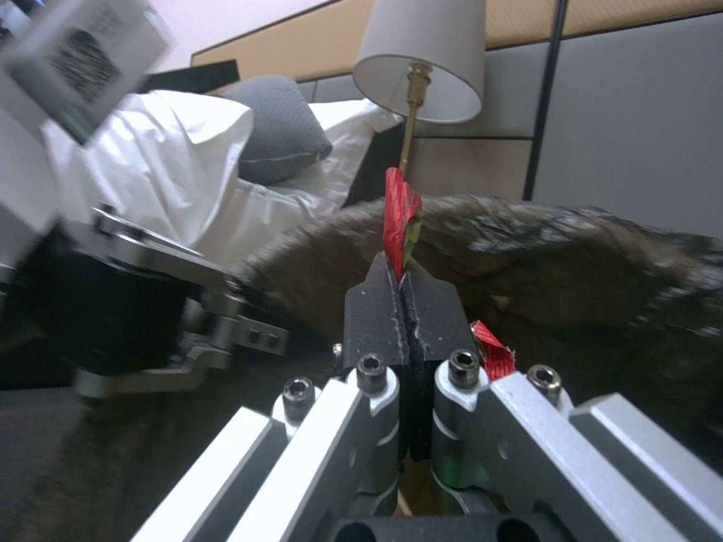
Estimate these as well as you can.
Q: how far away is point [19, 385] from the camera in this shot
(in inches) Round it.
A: 20 inches.
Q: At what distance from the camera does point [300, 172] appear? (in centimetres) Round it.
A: 81 centimetres.
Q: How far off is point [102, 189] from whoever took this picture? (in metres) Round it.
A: 0.47 metres.
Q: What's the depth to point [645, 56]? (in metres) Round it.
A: 0.56 metres.
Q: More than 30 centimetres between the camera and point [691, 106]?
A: Yep.
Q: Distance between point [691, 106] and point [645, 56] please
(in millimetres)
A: 88 millimetres.
